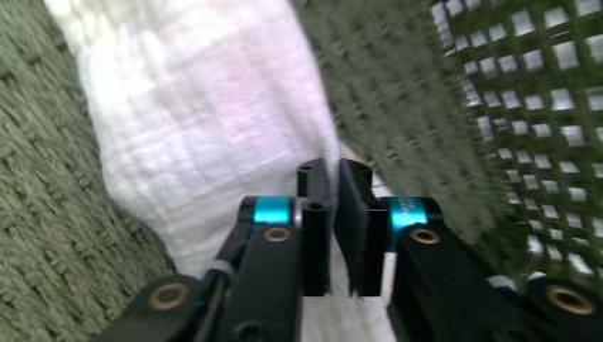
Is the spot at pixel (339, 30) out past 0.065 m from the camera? yes
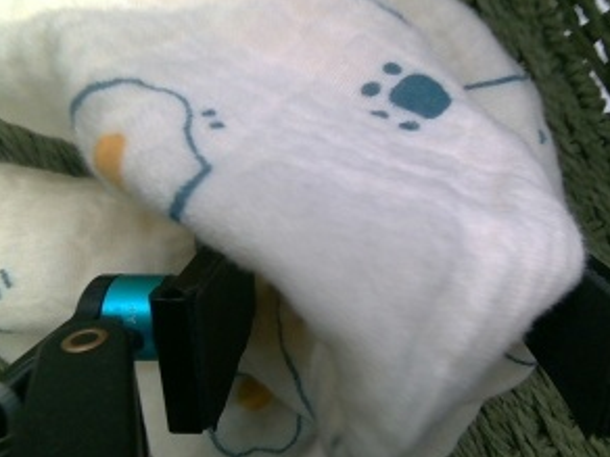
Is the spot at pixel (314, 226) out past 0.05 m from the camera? yes
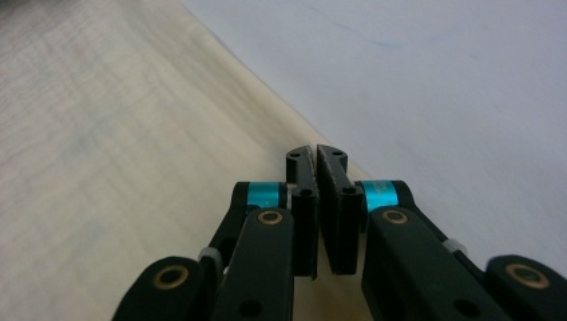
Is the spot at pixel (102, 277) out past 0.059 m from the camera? yes
